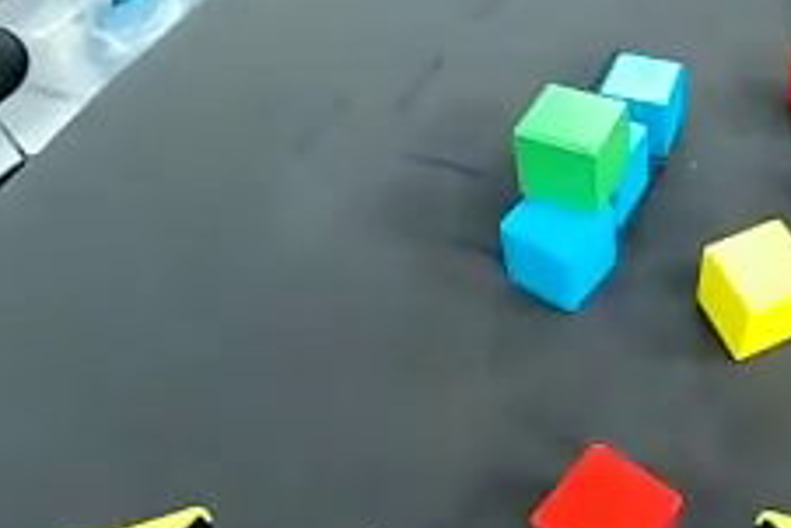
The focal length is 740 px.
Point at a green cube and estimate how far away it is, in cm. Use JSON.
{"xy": [572, 134], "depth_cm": 23.7}
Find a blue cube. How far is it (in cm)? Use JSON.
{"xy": [558, 246], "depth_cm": 24.5}
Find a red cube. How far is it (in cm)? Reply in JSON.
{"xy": [603, 526], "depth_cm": 18.4}
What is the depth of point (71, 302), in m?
0.310
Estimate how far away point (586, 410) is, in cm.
23.9
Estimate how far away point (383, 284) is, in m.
0.287
